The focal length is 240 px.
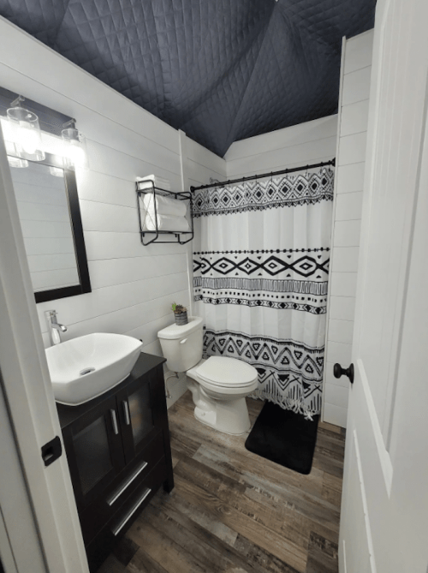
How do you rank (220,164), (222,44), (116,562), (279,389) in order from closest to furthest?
(116,562), (222,44), (279,389), (220,164)

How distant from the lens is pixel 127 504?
3.59 feet

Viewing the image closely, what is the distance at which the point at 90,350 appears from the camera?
4.01ft

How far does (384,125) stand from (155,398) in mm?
1361

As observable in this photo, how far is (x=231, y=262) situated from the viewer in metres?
2.00

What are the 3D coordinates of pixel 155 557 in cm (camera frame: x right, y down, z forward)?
(-27, 122, 106)

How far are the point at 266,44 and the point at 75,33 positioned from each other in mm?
1203

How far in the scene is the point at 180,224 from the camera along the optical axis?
5.82 ft

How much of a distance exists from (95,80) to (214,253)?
4.33ft

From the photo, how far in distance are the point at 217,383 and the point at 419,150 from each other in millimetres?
1570

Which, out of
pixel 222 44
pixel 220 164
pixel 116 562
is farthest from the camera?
pixel 220 164

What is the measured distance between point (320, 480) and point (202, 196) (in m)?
2.16

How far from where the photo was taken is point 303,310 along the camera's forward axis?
178cm

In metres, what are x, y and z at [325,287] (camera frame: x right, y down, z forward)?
(0.79, 0.01, 1.66)

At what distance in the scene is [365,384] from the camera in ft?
2.02

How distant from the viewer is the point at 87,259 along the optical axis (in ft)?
4.38

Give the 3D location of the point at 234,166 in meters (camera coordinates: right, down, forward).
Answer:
(0.21, -1.24, 2.44)

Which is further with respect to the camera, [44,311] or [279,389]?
[279,389]

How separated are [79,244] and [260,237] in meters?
1.27

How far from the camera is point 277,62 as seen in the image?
1.70m

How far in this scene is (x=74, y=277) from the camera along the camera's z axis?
1273 millimetres

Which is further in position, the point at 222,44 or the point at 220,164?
the point at 220,164

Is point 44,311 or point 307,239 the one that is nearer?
point 44,311
